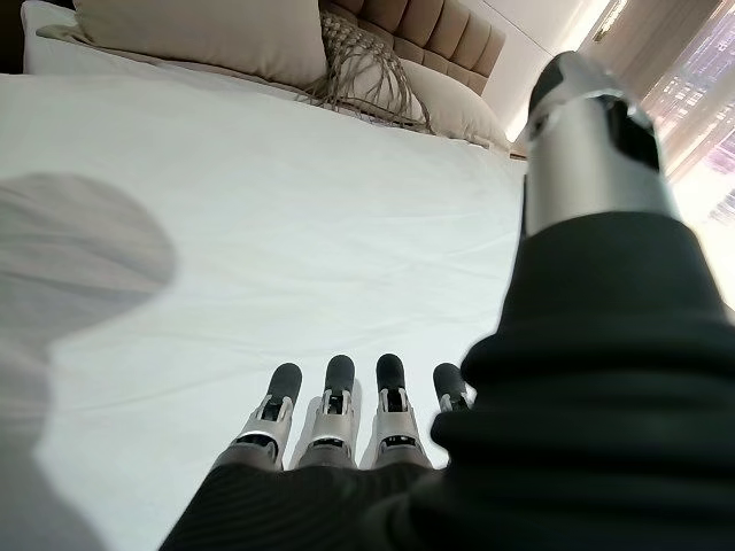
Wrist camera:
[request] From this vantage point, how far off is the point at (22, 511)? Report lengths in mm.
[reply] ~151 millimetres
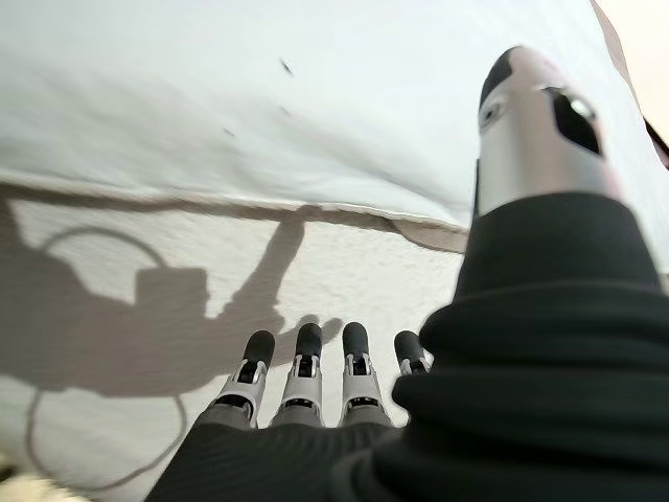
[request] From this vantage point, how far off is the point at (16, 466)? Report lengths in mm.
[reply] ~187 millimetres
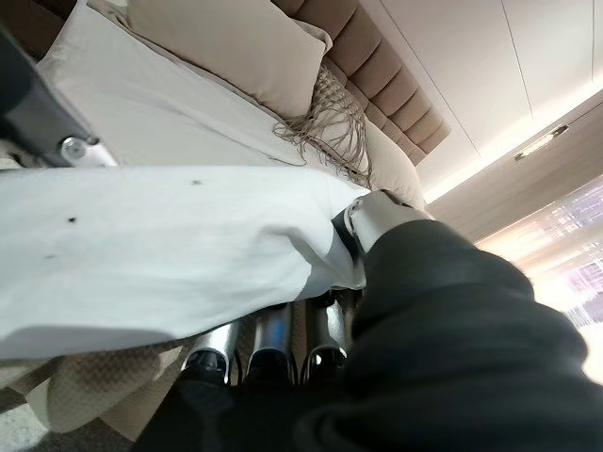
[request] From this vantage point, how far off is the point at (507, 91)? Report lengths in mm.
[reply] ~1885 millimetres
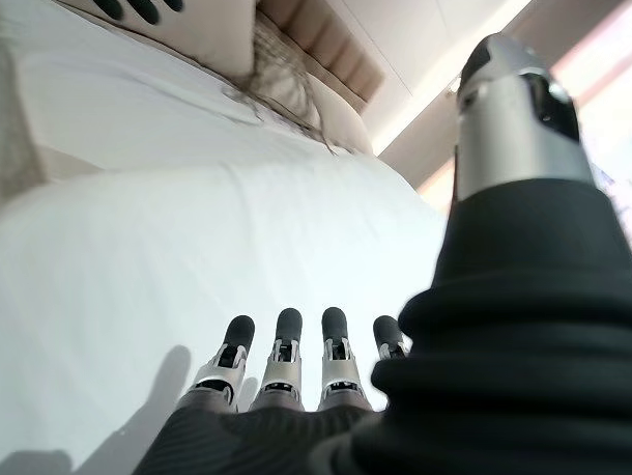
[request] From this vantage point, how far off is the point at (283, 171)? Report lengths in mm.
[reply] ~601 millimetres
